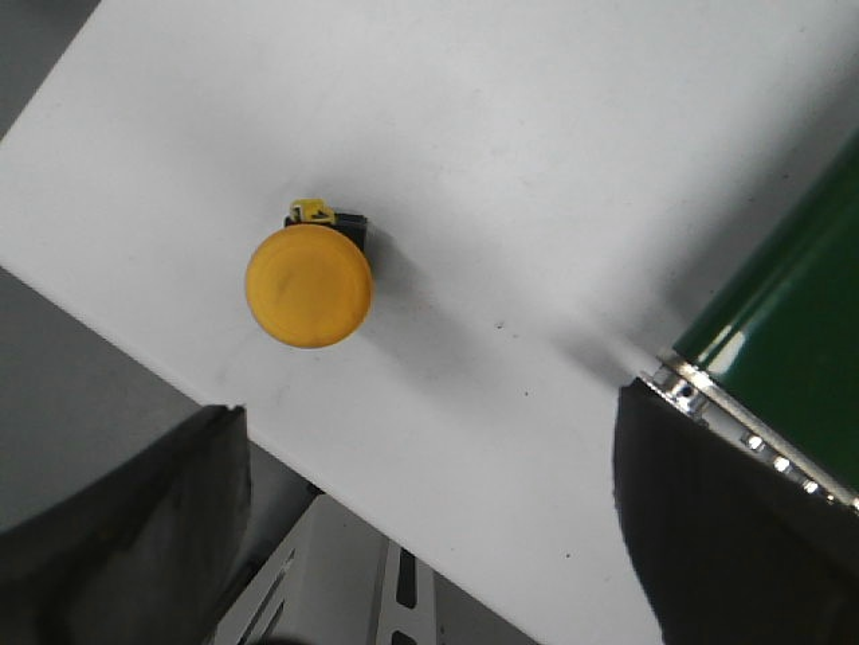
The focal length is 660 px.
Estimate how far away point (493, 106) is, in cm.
26.6
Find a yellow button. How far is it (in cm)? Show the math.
Position in the image: (309, 281)
Opposite edges: (246, 286), (372, 286)
Size in pixels = 372 - 246 = 126 px
Physical size ≈ 3.8 cm
Depth = focal length · physical size / size in pixels = 660 · 3.8 / 126 = 19.9 cm
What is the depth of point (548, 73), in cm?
26.5
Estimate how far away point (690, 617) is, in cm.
9.1
